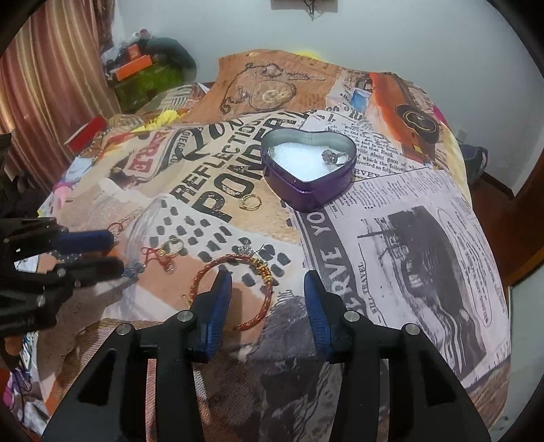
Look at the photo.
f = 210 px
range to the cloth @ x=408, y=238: 15 cm
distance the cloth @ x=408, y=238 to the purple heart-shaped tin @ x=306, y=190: 10 cm
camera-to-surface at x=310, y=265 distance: 15 cm
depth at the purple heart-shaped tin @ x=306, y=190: 17 cm
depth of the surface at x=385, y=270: 14 cm
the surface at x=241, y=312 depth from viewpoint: 12 cm
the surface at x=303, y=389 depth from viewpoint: 9 cm
